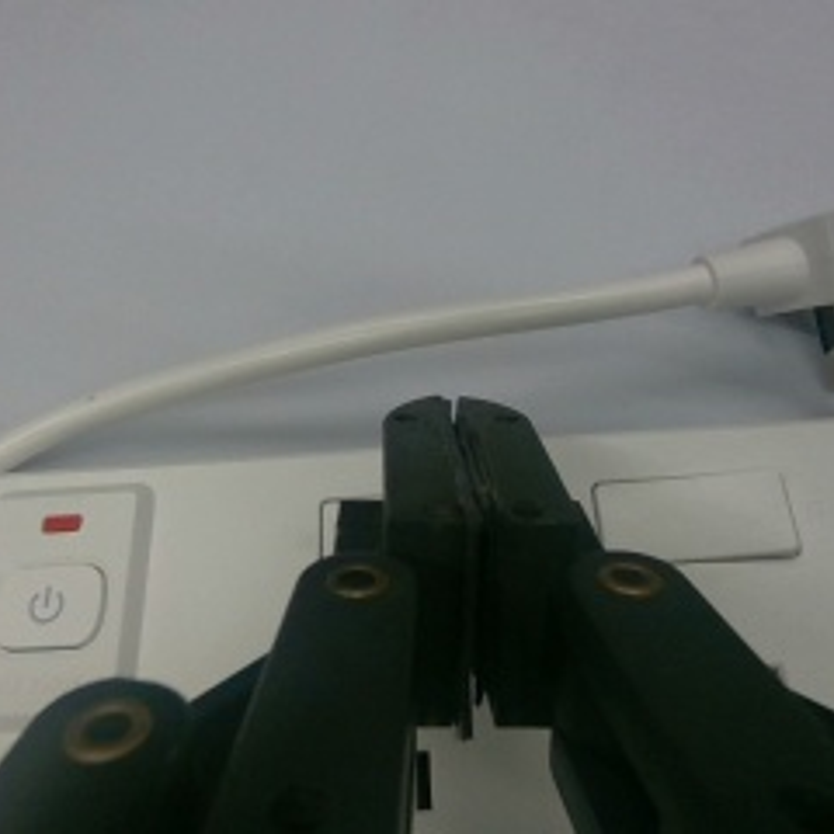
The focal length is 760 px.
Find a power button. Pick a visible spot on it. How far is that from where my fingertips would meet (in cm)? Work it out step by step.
Where the fingertips would meet: pixel (444, 460), depth ≈ 11.2 cm
Power button: pixel (50, 599), depth ≈ 12.1 cm
Forward = object depth - fingertip depth = 12.1 - 11.2 = 0.9 cm
Right of the fingertips ≈ -6.2 cm
Down from the fingertips ≈ 2.3 cm
Total distance = √(forward² + right² + down²) = √(0.9² + (-6.2)² + 2.3²) = 6.7 cm
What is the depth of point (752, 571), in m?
0.114
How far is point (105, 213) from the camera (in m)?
0.194
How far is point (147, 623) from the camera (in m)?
0.120
